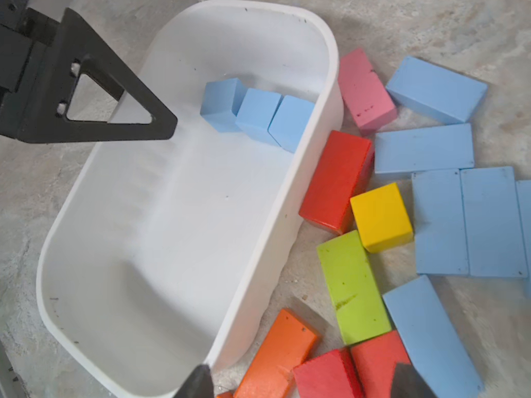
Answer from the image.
1. Distance from the jaw tips to the white tray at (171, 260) along the approach axis?
A) 51mm
B) 167mm
C) 93mm
D) 28mm
B
2. How far do I shift left or right to line up with the white tray?
A) left 110mm
B) right 110mm
A
